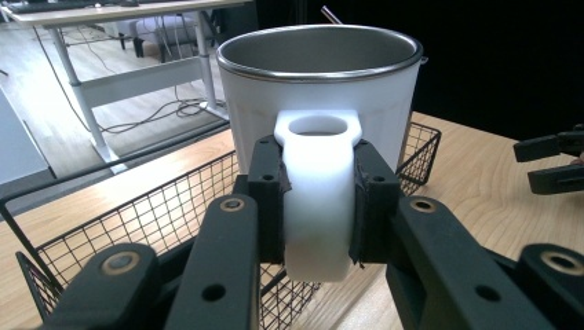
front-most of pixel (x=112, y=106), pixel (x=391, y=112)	Pixel (x=391, y=112)
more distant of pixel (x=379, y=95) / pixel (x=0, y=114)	Pixel (x=0, y=114)
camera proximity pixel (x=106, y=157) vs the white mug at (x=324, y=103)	The white mug at (x=324, y=103)
